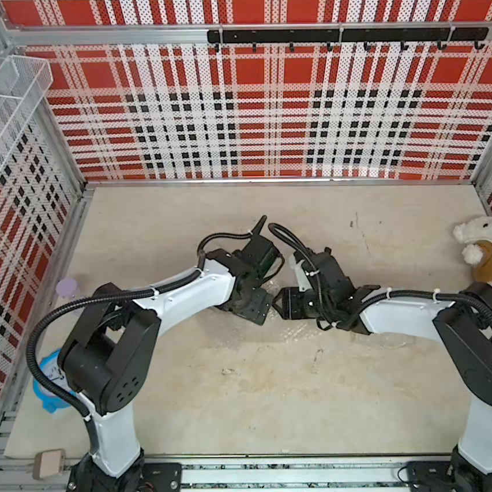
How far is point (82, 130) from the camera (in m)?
1.133
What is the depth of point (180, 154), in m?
1.227
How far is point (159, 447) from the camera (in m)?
0.800
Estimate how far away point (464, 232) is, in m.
1.059
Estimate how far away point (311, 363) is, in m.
0.895
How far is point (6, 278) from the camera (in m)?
0.933
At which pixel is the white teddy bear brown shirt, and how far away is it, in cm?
(489, 245), 98.1 cm
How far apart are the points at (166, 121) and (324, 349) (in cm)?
70.1
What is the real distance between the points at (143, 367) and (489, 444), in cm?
48.9
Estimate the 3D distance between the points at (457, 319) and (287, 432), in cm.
45.9
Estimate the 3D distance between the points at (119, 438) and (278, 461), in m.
0.327
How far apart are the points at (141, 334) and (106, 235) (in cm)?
69.7
